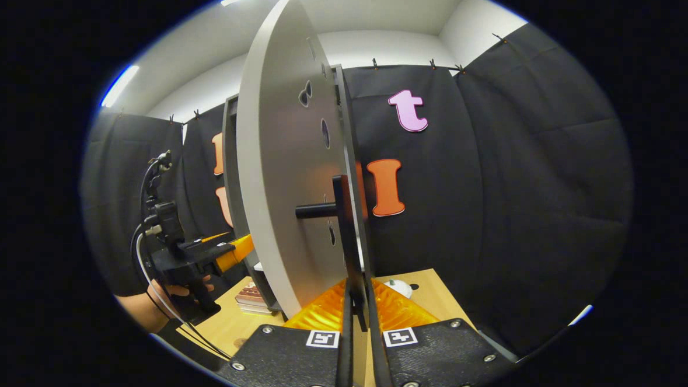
Q: what depth is the pale grey cabinet door at column 282, row 174 at
A: 9.6 cm
Q: If I'm looking through this camera, how far away is the surface at column 379, row 147?
A: 66.1 cm
Q: Checking: how far is the surface at column 394, row 255 from my camera right now?
A: 69.6 cm
Q: How far off is the surface at column 245, row 101 from whoever took this picture?
A: 7.1 cm
